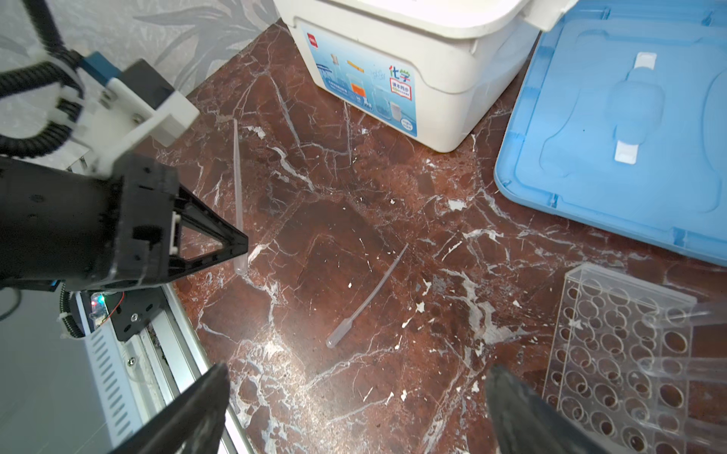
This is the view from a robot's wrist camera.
How far forward along the tool axis does the dropper located at (237,188) sit relative to the gripper's fingertips? Answer in centimetres. Number only.
32.5
Is the dropper located at (237,188) left or right of the gripper, and by how much? Answer in centimetres.
left by 17.9
